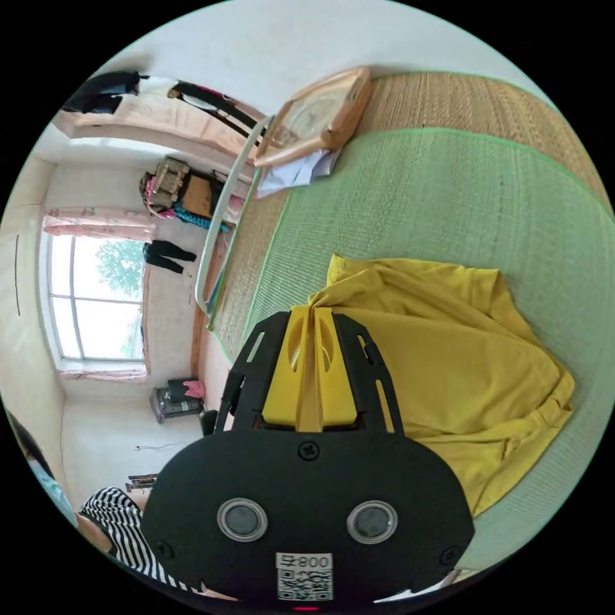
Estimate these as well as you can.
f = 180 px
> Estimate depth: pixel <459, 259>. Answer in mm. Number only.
189
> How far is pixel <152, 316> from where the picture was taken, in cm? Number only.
204.3
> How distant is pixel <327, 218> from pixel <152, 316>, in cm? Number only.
292.9
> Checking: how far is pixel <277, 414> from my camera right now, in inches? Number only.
2.4
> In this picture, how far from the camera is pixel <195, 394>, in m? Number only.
2.410
